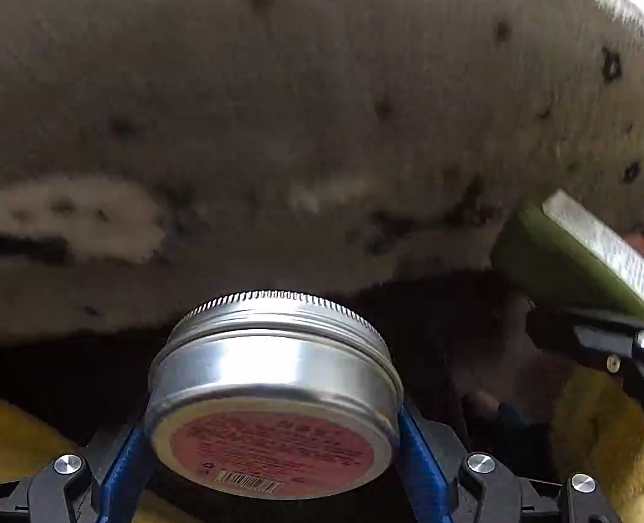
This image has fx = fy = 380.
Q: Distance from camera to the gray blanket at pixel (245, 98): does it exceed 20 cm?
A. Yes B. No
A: B. No
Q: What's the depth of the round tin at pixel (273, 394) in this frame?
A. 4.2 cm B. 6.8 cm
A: B. 6.8 cm
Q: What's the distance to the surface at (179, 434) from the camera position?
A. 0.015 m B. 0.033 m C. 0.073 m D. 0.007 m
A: C. 0.073 m
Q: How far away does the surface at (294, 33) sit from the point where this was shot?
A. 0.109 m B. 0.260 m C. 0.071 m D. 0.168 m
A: A. 0.109 m
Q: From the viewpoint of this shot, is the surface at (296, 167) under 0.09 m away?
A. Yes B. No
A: B. No
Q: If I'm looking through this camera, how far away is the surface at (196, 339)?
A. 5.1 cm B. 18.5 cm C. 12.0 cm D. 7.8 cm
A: D. 7.8 cm
